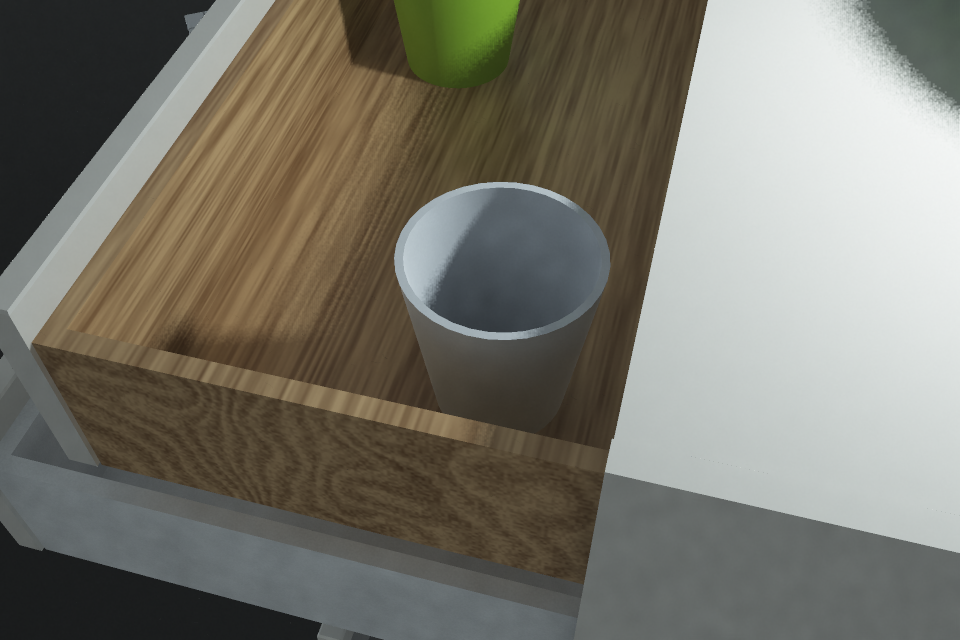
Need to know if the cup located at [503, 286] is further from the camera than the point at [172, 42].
no
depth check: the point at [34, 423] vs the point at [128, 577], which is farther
the point at [128, 577]
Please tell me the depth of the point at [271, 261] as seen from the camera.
approx. 434 mm
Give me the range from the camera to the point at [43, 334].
approx. 316 mm
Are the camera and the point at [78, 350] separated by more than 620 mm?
no
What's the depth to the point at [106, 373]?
approx. 316 mm
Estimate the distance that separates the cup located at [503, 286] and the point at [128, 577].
approx. 1253 mm
